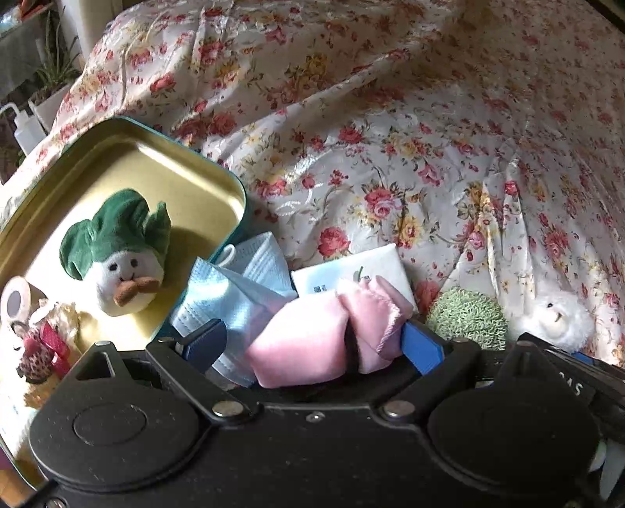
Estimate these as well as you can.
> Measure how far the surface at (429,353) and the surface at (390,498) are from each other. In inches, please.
2.9in
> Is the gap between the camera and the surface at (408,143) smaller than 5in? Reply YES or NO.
NO
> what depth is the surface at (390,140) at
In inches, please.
10.2in
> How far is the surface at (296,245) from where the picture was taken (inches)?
8.4in
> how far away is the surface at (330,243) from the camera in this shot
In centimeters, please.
22.4cm
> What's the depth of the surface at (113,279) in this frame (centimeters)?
13.6cm
